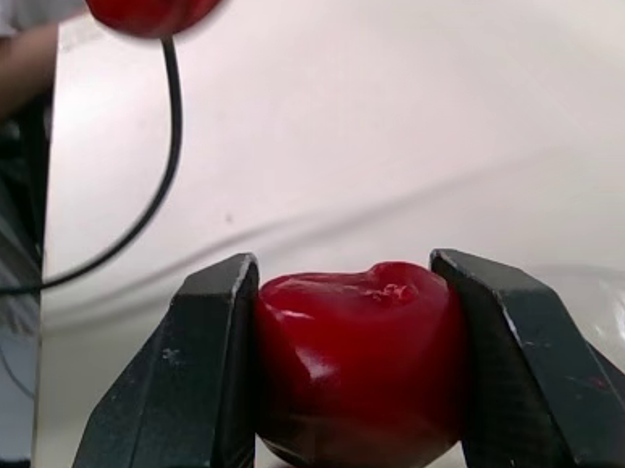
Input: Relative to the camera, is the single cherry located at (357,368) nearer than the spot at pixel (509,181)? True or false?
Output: True
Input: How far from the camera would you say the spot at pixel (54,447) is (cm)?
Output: 25.6
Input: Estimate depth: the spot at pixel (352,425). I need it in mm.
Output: 75
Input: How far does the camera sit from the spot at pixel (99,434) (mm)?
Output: 62
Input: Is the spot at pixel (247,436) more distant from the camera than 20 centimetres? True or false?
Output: False
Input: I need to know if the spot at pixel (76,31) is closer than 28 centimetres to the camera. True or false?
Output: False
